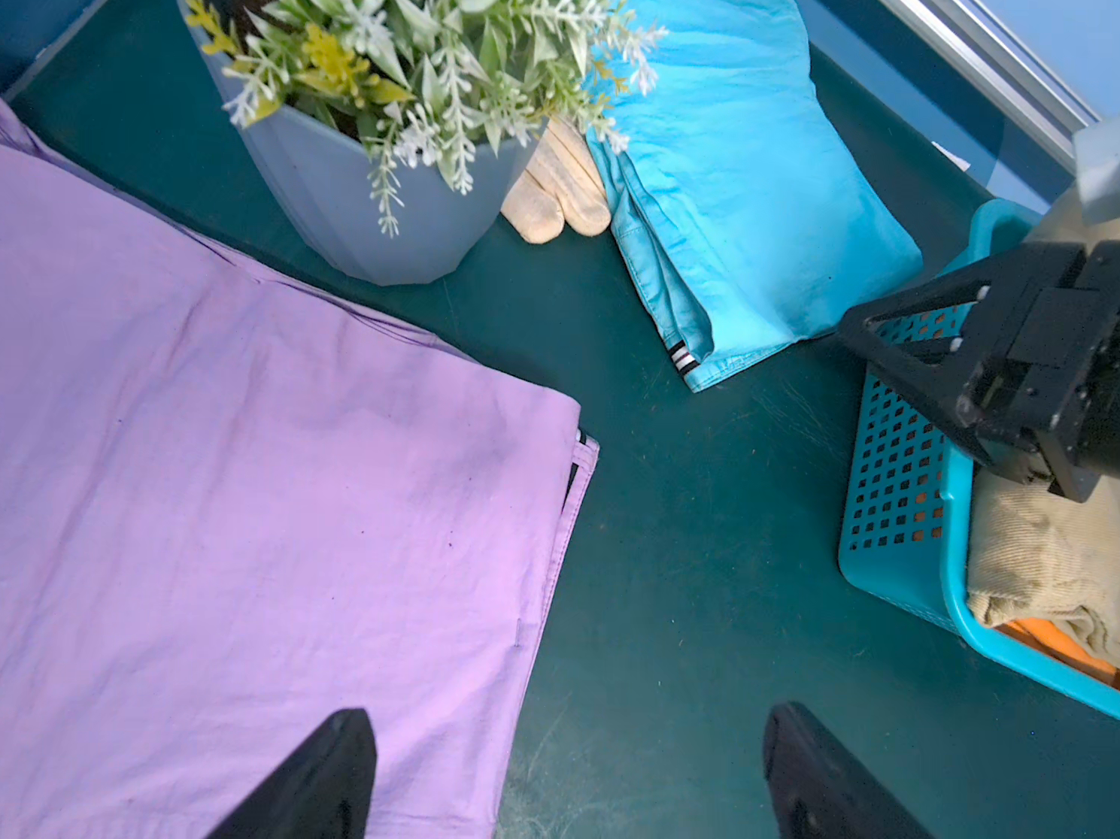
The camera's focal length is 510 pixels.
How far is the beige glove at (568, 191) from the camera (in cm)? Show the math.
Real size ≈ 6.5 cm
Edge pixels: (539, 243), (590, 155)
Apparent size = √((590 - 539)² + (243 - 155)²) = 102 px
Depth = focal length · real size / apparent size = 510 · 6.5 / 102 = 32.5 cm
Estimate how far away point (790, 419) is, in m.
0.347
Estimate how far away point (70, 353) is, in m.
0.211
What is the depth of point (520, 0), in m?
0.131
